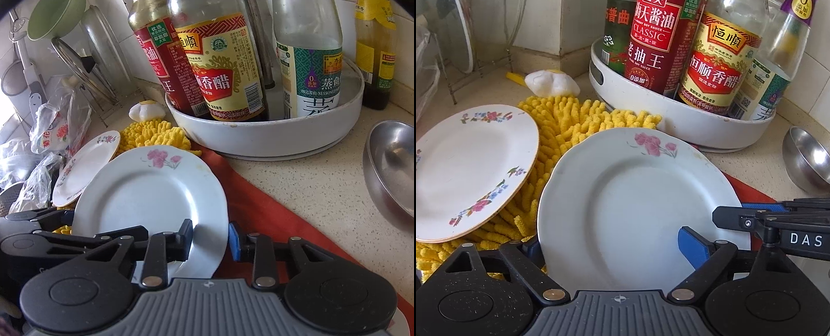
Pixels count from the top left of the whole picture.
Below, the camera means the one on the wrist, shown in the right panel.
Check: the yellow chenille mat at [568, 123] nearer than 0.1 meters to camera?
No

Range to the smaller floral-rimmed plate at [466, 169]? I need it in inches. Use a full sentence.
From the lens, the smaller floral-rimmed plate at [466, 169] is about 6.5 inches away.

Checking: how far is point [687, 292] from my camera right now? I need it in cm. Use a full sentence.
The camera is separated from point [687, 292] by 6.0 centimeters.

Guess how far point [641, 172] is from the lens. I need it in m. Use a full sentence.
Along the camera's viewing axis, point [641, 172] is 0.167 meters out.

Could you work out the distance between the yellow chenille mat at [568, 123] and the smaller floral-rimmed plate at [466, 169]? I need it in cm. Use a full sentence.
Between the yellow chenille mat at [568, 123] and the smaller floral-rimmed plate at [466, 169], the distance is 11.4 centimeters.

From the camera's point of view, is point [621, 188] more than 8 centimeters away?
Yes

